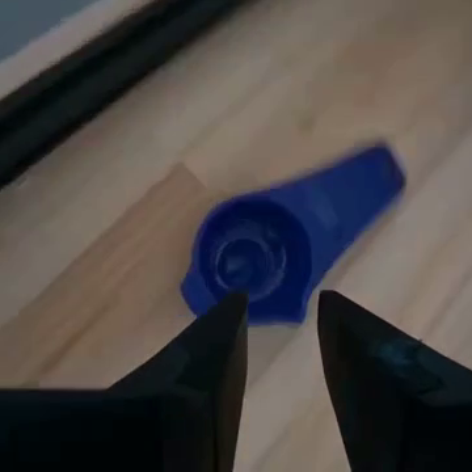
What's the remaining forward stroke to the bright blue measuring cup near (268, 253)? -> Estimated 76 mm.
